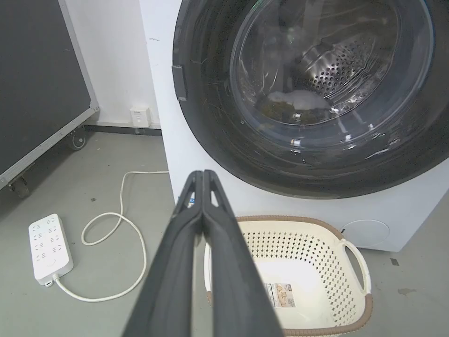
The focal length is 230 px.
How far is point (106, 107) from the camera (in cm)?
122.2
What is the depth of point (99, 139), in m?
1.275
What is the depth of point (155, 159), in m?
1.065
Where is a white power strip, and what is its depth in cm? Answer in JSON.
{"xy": [50, 252], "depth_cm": 66.6}
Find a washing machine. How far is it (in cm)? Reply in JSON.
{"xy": [329, 97], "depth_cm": 43.1}
